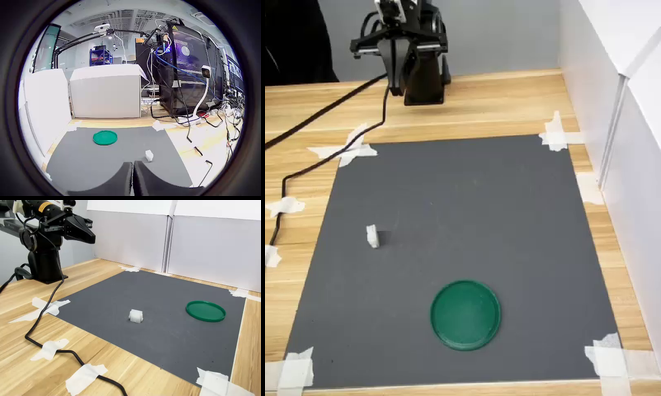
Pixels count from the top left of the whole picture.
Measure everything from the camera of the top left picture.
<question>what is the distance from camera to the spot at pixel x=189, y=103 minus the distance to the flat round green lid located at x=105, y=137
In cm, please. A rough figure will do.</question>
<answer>Around 13 cm, I think.</answer>
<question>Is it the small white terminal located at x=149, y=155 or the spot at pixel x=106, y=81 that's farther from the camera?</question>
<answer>I think the spot at pixel x=106, y=81.</answer>
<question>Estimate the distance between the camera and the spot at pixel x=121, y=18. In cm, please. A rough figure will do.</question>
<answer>Maybe 303 cm.</answer>
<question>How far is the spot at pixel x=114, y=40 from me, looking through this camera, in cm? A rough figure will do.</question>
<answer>463 cm or so.</answer>
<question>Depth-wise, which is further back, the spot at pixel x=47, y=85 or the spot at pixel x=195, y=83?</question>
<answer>The spot at pixel x=195, y=83 is further.</answer>
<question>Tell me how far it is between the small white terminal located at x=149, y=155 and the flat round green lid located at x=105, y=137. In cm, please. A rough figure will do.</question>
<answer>approx 17 cm</answer>
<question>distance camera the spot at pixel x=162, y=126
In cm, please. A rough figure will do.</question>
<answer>Depth: 43 cm.</answer>
